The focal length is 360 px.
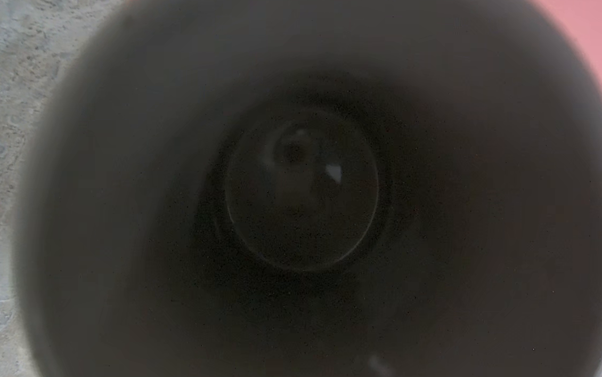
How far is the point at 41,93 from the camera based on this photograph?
0.503ft

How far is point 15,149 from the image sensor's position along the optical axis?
156 millimetres

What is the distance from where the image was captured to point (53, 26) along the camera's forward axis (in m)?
0.151

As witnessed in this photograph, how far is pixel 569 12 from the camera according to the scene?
0.149 metres

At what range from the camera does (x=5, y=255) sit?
161 mm
